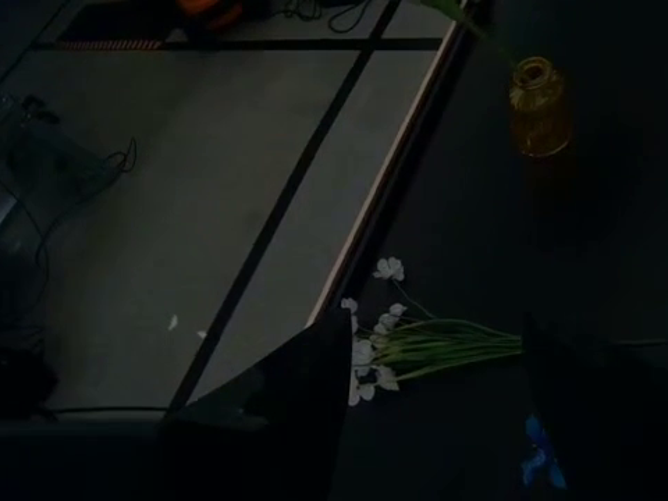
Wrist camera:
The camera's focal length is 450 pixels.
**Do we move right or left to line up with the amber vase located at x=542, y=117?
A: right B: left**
A

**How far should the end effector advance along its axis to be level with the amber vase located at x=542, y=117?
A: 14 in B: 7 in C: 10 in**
A

